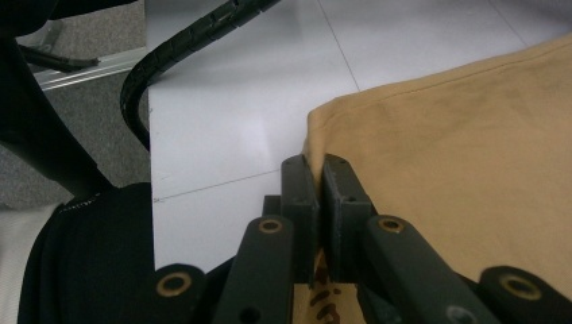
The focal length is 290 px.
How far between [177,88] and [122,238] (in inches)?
5.10

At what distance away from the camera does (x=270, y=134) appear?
5.55 inches

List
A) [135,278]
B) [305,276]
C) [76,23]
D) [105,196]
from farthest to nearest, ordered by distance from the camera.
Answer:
1. [76,23]
2. [105,196]
3. [135,278]
4. [305,276]

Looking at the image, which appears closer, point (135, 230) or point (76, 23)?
point (135, 230)

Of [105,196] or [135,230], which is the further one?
[105,196]

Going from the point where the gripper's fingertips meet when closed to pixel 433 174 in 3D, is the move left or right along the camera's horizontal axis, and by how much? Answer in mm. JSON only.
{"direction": "right", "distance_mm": 44}

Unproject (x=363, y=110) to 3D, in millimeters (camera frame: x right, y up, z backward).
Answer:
(35, 23, -130)

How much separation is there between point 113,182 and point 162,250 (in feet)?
2.741

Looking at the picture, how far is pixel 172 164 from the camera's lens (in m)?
0.137

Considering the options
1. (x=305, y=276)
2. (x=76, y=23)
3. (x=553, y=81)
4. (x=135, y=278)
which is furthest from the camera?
(x=76, y=23)

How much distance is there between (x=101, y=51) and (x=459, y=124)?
1.222 m

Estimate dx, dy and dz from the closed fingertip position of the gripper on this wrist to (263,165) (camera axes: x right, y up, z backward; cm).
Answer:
(-1.9, 0.5, -2.2)

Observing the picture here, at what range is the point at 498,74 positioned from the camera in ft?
0.443

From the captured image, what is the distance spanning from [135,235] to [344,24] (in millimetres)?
205

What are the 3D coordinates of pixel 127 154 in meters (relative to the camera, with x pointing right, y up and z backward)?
(-0.469, 0.021, -0.866)

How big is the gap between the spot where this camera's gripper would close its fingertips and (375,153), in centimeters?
2.9

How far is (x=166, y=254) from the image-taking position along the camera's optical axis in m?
0.121

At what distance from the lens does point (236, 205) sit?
5.01 inches

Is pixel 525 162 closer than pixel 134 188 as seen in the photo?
Yes

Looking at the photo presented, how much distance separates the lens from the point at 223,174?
5.27 inches

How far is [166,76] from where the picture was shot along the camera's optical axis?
0.159m

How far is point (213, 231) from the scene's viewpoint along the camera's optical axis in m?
0.123

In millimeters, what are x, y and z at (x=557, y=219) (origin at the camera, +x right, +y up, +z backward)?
(88, -19, -94)

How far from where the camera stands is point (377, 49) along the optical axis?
0.159m

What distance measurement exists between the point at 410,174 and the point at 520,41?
117 millimetres

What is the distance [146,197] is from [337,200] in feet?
0.714

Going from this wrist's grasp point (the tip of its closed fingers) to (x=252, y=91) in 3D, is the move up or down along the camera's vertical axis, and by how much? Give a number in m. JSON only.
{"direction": "up", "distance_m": 0.043}
